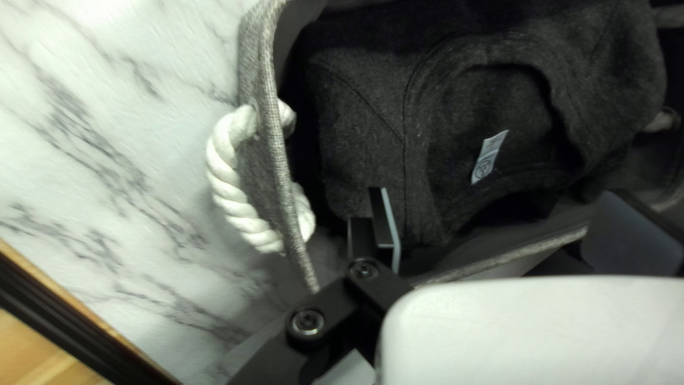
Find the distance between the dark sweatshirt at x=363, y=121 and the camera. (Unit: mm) Its depth is about 211 millimeters.
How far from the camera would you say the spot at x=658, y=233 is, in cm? Its depth is about 11.7 centimeters.
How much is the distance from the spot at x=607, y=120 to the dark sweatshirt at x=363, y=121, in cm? Roughly 19.1 centimeters in a straight line.
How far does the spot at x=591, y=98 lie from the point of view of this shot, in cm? Around 27.4 centimeters.
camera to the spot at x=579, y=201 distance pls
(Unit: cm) 34.1 centimeters.
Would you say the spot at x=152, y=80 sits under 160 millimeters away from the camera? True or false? false
